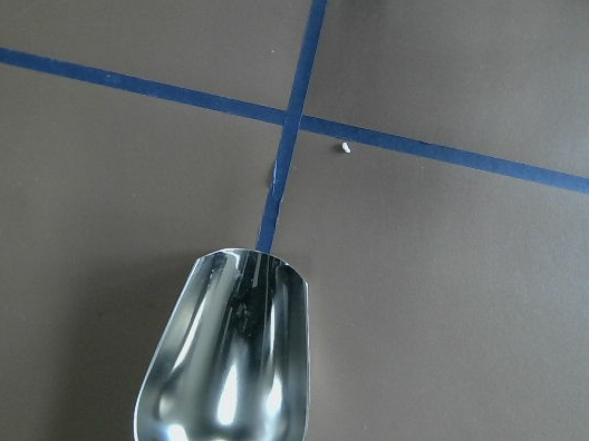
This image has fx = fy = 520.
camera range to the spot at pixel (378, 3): 346 millimetres
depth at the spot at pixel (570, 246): 338 millimetres
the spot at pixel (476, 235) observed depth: 337 millimetres
